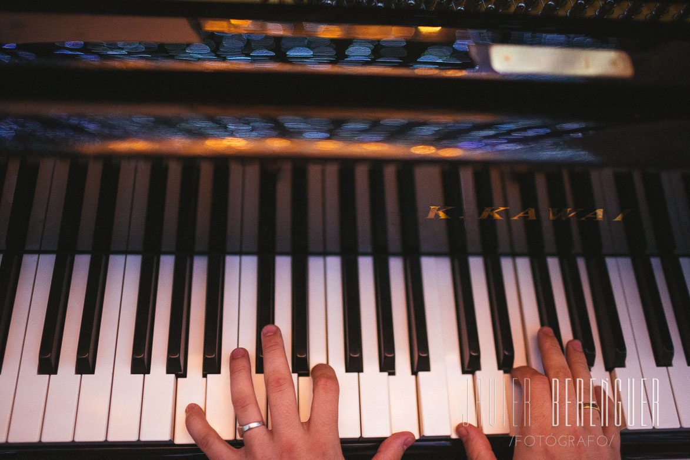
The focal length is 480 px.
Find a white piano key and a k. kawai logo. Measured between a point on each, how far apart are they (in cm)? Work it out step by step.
White piano key: pixel (194, 355), depth ≈ 35.2 cm
K. kawai logo: pixel (530, 213), depth ≈ 34.9 cm
Difference in the image plane ≈ 26.4 cm
Depth difference = 35.2 - 34.9 = 0.3 cm
Distance = √(difference in the image plane² + depth difference²) = √(26.4² + 0.3²) = 26.4 cm
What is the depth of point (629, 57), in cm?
30.8
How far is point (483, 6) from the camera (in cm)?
30.5
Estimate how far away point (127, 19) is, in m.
0.290
